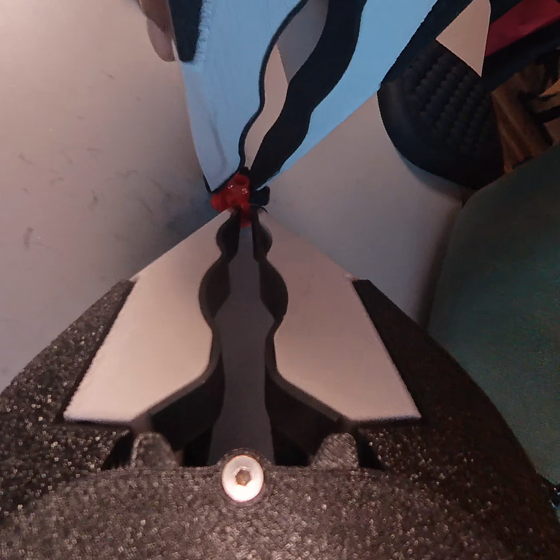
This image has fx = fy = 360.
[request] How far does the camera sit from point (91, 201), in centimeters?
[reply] 13.8 cm
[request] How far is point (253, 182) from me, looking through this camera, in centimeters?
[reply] 15.0 cm
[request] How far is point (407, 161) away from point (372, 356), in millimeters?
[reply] 255 mm
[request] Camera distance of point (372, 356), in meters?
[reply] 0.079 m
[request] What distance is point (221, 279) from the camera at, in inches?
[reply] 4.1 in
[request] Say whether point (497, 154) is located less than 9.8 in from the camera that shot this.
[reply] no
